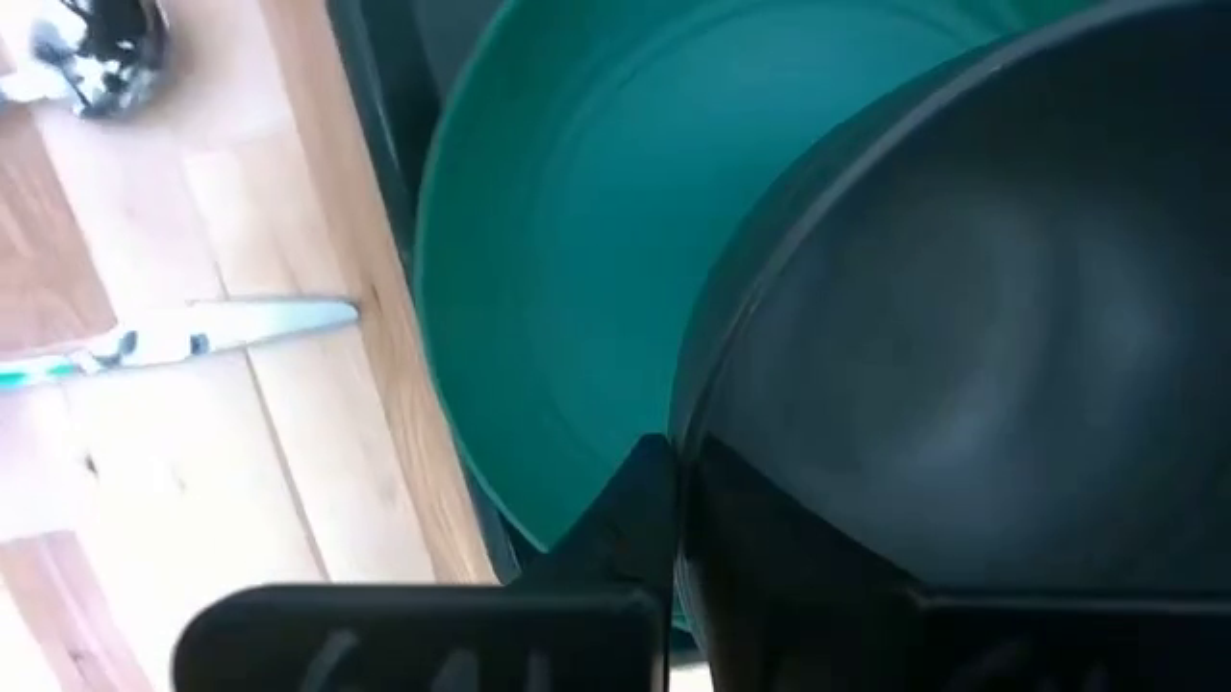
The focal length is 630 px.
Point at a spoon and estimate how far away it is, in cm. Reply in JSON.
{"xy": [97, 68], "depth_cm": 20.7}
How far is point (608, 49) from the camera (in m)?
0.190
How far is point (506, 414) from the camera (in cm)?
21.7
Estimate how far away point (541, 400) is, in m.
0.223
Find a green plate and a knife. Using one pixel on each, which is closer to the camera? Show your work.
Green plate: at (639, 106), depth ≈ 20.5 cm
Knife: at (202, 327), depth ≈ 23.3 cm
Compare the depths: 20.5 < 23.3
Closer to the camera: green plate
